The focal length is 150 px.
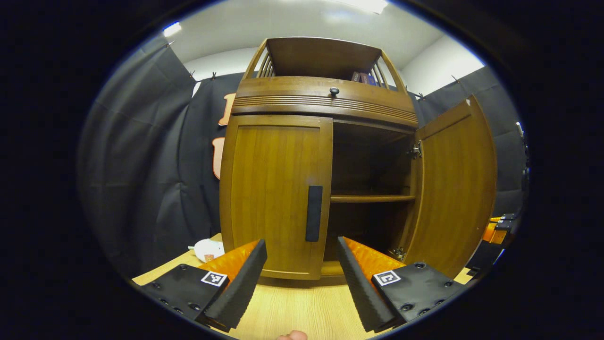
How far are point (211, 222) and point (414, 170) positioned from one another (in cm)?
120.2

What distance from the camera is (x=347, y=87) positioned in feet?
1.184

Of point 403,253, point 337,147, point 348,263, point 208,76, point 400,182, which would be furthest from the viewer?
point 208,76

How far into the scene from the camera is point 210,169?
0.874 meters

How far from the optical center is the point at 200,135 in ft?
2.839

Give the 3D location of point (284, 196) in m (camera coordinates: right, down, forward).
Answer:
(-0.040, 0.066, 0.357)

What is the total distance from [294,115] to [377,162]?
0.491 m

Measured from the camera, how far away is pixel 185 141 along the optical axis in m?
0.798

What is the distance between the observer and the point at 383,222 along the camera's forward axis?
529mm

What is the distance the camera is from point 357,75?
21.82 inches

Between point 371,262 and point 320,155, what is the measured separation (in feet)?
0.981

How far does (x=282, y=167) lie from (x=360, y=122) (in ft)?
0.818

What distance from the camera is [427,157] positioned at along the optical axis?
0.990 feet

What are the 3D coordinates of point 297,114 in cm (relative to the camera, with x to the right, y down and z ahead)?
(-1.0, -17.1, 36.6)

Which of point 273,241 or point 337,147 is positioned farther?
point 337,147

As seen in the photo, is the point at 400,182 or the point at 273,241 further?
the point at 400,182

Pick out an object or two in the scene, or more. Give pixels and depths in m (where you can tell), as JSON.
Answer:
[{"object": "small round knob", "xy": [334, 90], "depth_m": 0.342}, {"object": "pale wood-grain table", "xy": [302, 311]}]

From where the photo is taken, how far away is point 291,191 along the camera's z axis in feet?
1.173
